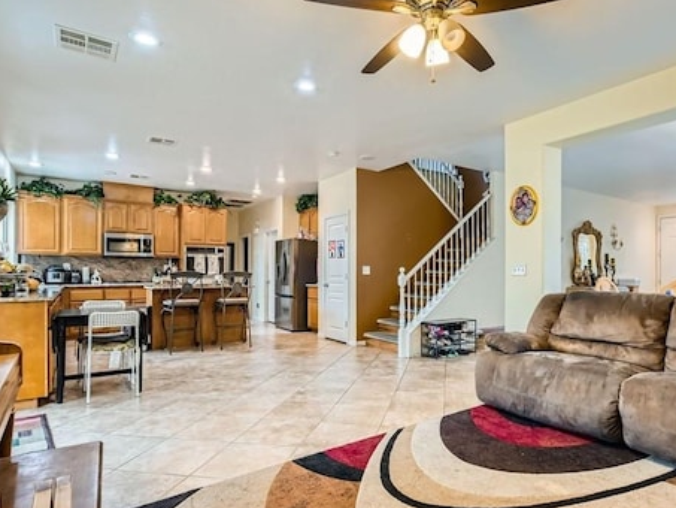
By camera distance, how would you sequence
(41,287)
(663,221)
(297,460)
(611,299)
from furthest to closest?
(663,221), (41,287), (611,299), (297,460)

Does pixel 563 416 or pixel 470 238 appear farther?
pixel 470 238

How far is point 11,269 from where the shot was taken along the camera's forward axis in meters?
4.73

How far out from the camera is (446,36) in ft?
8.00

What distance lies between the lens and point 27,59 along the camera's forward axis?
3.58 m

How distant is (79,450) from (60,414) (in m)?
2.36

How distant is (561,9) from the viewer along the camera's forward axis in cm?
260

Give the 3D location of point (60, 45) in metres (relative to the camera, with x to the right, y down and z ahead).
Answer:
(-1.87, -1.42, 3.33)

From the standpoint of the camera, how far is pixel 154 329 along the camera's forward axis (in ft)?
21.1

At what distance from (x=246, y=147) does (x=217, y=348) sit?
2784 mm

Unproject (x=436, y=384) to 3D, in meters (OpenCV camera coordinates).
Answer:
(0.99, 1.30, 4.37)

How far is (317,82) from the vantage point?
3.79 meters

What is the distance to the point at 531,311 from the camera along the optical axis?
4369mm

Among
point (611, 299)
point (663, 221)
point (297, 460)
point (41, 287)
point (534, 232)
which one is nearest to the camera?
point (297, 460)

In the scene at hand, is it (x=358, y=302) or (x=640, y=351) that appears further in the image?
(x=358, y=302)

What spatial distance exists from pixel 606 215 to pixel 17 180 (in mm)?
10614

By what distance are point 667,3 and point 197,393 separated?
4481mm

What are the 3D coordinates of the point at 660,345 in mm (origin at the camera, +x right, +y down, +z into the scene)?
(2282, 649, 2980)

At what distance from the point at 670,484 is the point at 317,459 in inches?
74.9

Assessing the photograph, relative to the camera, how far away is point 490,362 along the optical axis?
3425mm

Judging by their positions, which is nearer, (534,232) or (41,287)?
(534,232)

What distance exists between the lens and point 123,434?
3.18 m

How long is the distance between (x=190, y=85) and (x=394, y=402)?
316 cm
